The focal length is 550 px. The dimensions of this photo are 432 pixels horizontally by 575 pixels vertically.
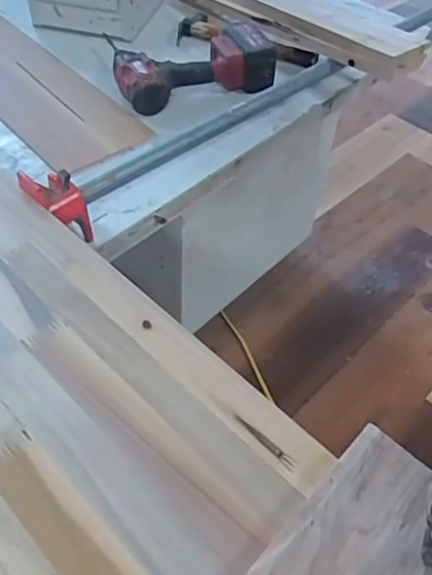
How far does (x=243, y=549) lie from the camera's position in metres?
0.375

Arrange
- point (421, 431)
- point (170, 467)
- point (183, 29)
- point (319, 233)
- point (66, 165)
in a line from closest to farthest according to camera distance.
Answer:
1. point (170, 467)
2. point (66, 165)
3. point (183, 29)
4. point (421, 431)
5. point (319, 233)

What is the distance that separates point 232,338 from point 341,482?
1.057 meters

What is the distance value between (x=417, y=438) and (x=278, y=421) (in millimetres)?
998

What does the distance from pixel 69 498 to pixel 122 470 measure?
0.039 metres

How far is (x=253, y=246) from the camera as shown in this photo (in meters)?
1.443

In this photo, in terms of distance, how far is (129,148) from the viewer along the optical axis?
30.15 inches

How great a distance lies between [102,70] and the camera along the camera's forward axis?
0.898 meters

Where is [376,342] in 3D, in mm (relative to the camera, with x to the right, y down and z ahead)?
(422, 143, 1443)

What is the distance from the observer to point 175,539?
37.9cm

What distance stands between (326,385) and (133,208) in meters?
0.833

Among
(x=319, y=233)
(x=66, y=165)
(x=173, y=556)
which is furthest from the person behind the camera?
(x=319, y=233)

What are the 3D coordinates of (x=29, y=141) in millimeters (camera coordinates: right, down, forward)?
(-267, -209, 773)

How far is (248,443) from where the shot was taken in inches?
16.61

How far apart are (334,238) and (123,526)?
1.381 metres

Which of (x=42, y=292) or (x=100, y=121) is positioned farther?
(x=100, y=121)

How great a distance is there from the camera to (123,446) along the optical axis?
416mm

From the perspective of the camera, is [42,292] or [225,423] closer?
[225,423]

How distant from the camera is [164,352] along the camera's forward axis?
0.469 m

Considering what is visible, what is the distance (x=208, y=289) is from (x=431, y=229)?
2.637ft

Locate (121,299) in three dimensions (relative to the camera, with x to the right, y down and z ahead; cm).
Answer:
(-8.6, 1.0, 50.2)

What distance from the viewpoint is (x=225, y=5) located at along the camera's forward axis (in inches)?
38.61

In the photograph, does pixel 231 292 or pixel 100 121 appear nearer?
pixel 100 121
